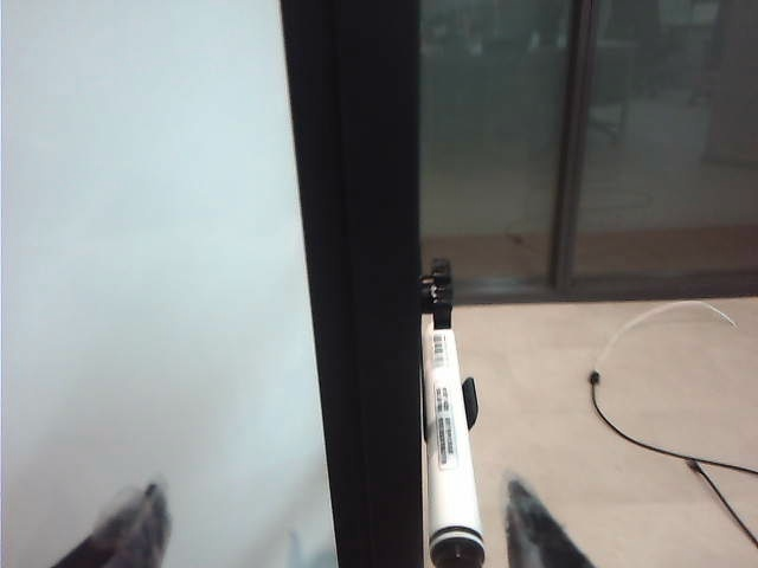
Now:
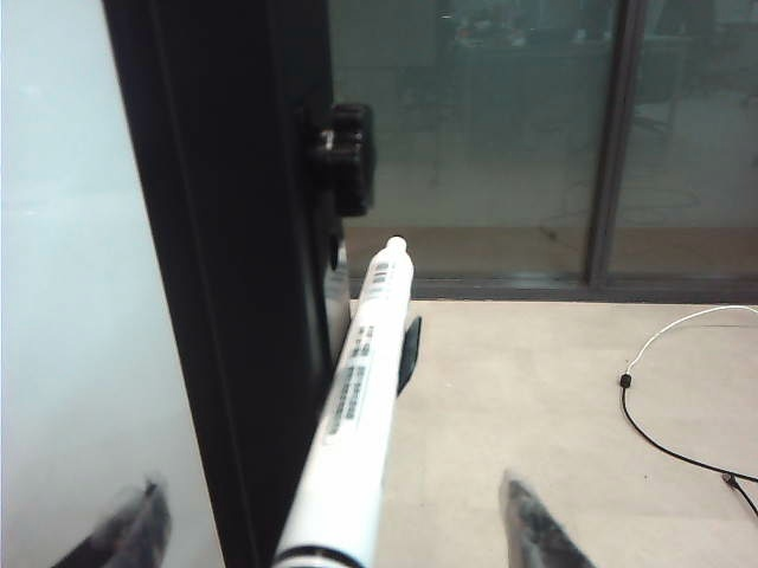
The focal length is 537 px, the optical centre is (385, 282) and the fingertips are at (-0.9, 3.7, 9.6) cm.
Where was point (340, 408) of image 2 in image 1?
[443, 447]
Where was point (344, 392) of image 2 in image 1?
[441, 436]
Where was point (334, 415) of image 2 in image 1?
[440, 452]
